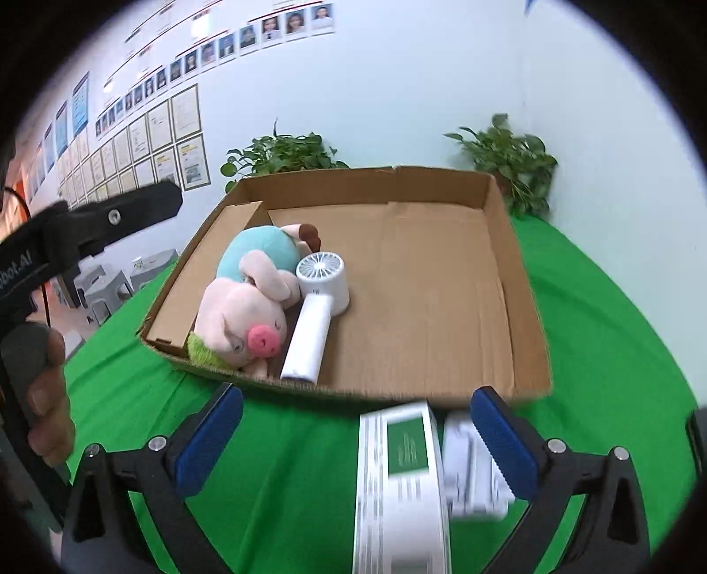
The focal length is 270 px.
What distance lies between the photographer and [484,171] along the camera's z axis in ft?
3.337

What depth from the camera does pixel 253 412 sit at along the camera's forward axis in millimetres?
290

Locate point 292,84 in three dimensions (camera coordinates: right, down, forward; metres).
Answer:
(-0.349, -1.183, 1.098)

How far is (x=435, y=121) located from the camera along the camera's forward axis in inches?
44.29

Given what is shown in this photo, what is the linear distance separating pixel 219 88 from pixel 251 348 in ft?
5.697

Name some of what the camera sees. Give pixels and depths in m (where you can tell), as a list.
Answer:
- green label (407, 447): 0.210 m
- green cloth tabletop (619, 309)

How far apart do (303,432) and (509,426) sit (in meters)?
0.252

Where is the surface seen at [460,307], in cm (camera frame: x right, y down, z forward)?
(14.6, 0.7, 36.6)

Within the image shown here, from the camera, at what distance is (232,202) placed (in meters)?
0.497

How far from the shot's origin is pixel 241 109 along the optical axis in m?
1.207

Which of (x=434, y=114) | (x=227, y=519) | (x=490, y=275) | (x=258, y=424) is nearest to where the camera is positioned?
(x=227, y=519)

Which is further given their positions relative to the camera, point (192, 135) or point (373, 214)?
point (192, 135)

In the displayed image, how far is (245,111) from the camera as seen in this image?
1212 millimetres

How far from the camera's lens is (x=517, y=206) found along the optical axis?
905 millimetres

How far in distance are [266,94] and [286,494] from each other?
171.1 centimetres

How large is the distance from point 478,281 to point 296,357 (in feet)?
0.942

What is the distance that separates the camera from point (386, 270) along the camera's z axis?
41.7 cm

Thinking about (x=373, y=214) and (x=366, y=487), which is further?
(x=373, y=214)
